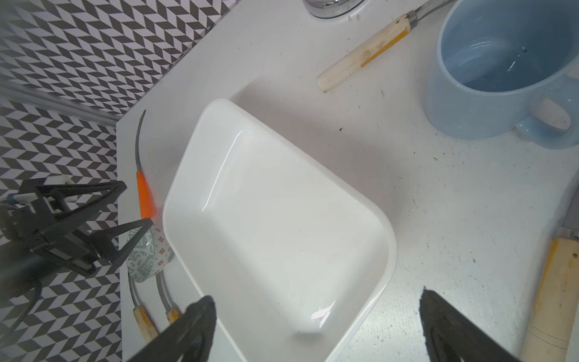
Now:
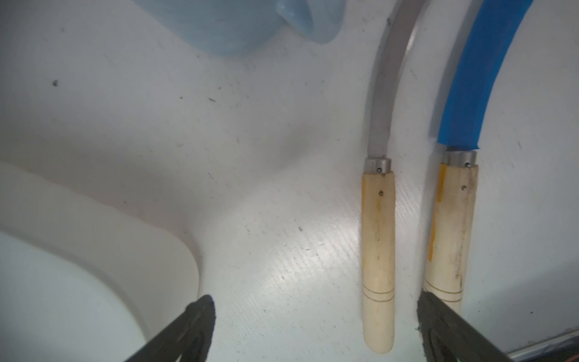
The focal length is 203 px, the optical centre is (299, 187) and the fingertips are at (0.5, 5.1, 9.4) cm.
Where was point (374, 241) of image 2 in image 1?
[558, 290]
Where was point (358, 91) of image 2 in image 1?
[561, 181]
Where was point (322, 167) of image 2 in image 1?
[511, 222]
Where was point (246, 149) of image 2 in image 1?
[449, 193]
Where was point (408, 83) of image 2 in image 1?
out of view
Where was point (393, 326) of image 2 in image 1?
out of view
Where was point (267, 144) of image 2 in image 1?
[467, 194]
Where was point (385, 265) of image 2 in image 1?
[567, 314]
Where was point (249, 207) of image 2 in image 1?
[436, 230]
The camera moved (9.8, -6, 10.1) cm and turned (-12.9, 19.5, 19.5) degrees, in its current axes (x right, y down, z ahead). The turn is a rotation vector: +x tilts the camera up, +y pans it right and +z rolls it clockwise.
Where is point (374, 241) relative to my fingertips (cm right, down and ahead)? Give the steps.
In image 1: (558, 290)
Lens distortion: small
Corrected for the turn = (558, 290) rotated by (12.9, -19.5, -19.5) degrees = (430, 165)
Parallax in y = 165 - 241 = -76 px
Pixels from centre = 165 - 187 = -22 px
Depth = (focal length · move down - pixels from centre · move ahead) / parallax = (203 · (-6) - (-22) · 10.1) / (-76) = (-1218 - (-222.2)) / (-76) = -995.8 / (-76) = 13.1 cm
Right of the camera ≈ 4.8 cm
Down from the camera ≈ 3.2 cm
From the fingertips = (right, down, depth) - fingertips = (4.8, 3.2, 13.1) - (0.5, 5.1, 9.4) = (4.3, -1.9, 3.7) cm
If I closed now, would that point be between the fingertips? no
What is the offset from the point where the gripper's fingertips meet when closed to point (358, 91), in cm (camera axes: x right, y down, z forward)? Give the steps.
In image 1: (561, 181)
Lens distortion: small
Corrected for the turn = (561, 181) rotated by (12.9, -19.5, -19.5) degrees = (422, 84)
Parallax in x = 422 - 358 = 64 px
Pixels from centre = 422 - 299 = 123 px
Depth = (focal length · move right - pixels from centre · move ahead) / parallax = (203 · 9.8 - 123 · 10.1) / 64 = (1989.4 - 1242.3) / 64 = 747.1 / 64 = 11.7 cm
Right of the camera ≈ 3.4 cm
Down from the camera ≈ -5.2 cm
From the fingertips = (right, down, depth) - fingertips = (3.4, -5.2, 11.7) - (0.5, 5.1, 9.4) = (2.9, -10.3, 2.3) cm
If I closed now, would that point be between the fingertips? no
